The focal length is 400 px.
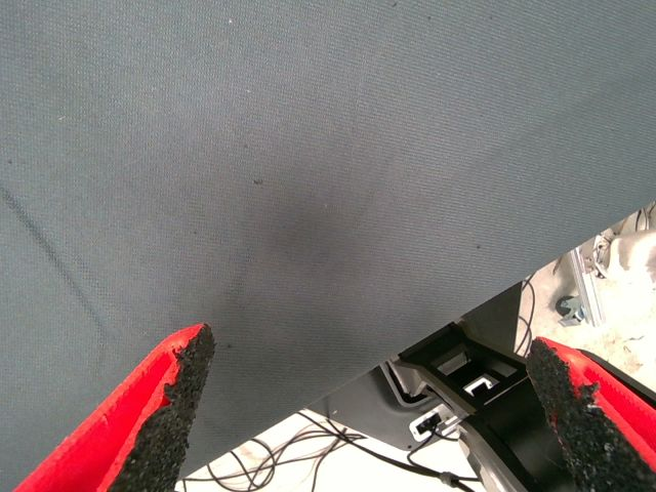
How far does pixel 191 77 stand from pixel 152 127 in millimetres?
20

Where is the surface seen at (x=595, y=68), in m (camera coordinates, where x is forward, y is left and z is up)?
(0.160, -0.106, 0.074)

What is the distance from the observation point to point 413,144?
14.8 centimetres

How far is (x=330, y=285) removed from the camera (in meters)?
0.152

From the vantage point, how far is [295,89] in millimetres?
133

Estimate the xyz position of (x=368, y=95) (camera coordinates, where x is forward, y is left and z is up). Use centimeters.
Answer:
(14.0, -1.2, 5.4)

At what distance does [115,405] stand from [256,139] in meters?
0.092

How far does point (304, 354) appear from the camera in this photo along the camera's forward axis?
6.13 inches

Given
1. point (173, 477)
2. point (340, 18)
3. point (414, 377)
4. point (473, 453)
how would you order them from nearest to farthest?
1. point (173, 477)
2. point (340, 18)
3. point (473, 453)
4. point (414, 377)

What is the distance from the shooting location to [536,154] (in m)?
0.162

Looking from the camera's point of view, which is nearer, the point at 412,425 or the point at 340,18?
the point at 340,18

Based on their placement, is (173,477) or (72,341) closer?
(173,477)

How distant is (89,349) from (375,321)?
0.340 feet

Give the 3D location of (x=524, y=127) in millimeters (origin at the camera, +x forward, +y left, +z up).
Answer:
(158, -75, 49)

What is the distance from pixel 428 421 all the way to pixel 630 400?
89.1cm

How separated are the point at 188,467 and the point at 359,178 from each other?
12.9 centimetres

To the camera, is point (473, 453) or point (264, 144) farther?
point (473, 453)

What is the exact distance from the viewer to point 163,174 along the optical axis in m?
0.129

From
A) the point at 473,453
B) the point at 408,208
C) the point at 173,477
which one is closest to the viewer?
the point at 173,477

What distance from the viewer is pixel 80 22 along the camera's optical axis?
115 mm

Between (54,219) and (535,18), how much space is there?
0.601 feet

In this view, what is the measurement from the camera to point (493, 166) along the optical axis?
158 millimetres

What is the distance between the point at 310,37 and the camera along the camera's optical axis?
0.429ft
